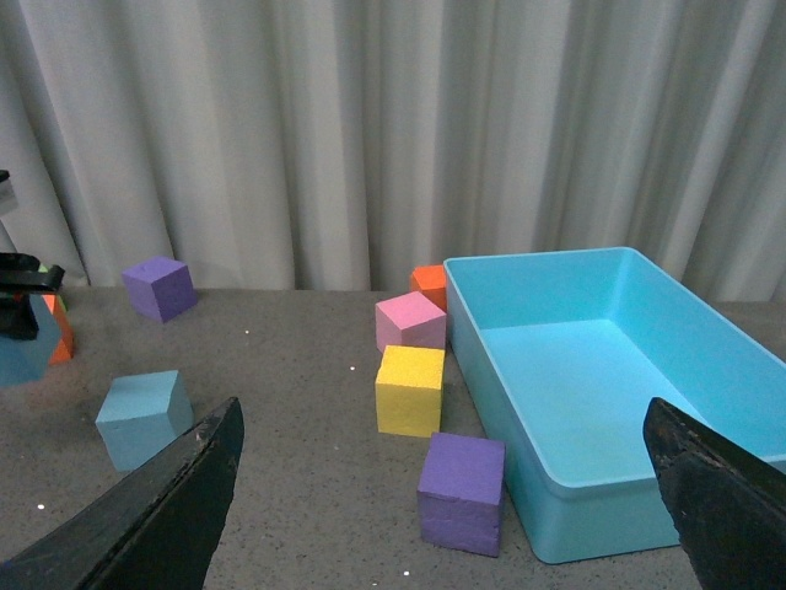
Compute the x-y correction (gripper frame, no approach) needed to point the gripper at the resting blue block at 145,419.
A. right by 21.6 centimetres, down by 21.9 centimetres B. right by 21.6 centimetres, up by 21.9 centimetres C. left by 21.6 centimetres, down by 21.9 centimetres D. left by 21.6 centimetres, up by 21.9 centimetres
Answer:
C. left by 21.6 centimetres, down by 21.9 centimetres
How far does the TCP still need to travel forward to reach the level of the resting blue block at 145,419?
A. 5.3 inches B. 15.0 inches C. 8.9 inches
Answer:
C. 8.9 inches
